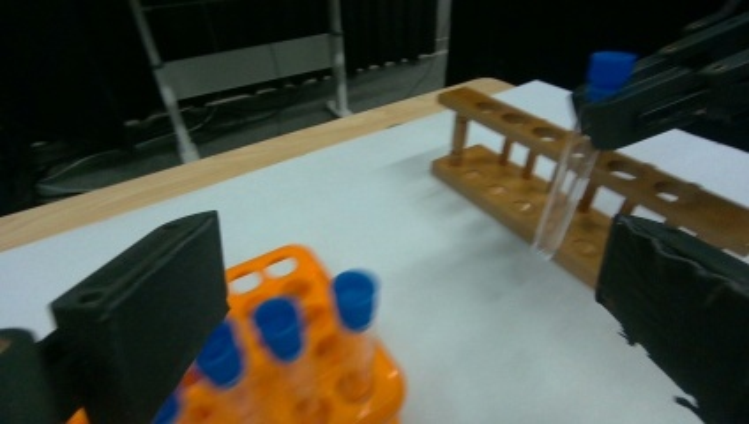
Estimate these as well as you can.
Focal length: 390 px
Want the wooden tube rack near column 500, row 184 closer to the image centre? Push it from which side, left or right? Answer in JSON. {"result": "right"}
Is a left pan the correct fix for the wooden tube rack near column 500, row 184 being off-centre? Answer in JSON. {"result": "no"}
